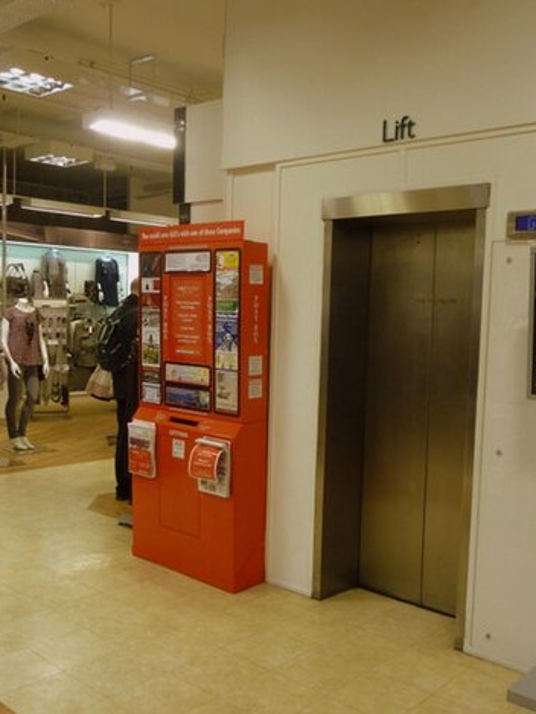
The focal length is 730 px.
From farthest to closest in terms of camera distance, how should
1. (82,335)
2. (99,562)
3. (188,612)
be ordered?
(82,335)
(99,562)
(188,612)

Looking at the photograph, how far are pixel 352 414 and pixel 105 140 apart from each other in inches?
285

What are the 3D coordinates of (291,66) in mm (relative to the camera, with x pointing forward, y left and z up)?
(4063, -131, 1590)

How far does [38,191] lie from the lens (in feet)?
39.4

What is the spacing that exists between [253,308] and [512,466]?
64.7 inches

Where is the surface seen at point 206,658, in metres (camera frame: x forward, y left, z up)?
(3.38, 0.29, -1.41)

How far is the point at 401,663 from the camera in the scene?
336 centimetres

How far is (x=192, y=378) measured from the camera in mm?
4323

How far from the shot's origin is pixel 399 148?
3.64m

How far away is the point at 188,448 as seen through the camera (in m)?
4.29

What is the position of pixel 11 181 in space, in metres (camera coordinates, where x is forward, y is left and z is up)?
(11.48, 3.95, 2.69)

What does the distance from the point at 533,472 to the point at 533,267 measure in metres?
0.92

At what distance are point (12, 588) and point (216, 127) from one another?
3.11 meters

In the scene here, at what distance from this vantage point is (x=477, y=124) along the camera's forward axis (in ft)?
10.9

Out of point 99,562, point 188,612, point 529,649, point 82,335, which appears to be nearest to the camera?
point 529,649

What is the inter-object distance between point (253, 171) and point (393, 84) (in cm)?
103

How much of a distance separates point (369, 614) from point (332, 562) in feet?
1.19

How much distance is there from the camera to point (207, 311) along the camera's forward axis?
4.21 metres

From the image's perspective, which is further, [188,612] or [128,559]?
[128,559]

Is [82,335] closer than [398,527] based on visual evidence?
No

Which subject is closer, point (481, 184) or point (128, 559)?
point (481, 184)

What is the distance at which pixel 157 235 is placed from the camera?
14.8 ft

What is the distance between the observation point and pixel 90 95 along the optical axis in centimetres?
719
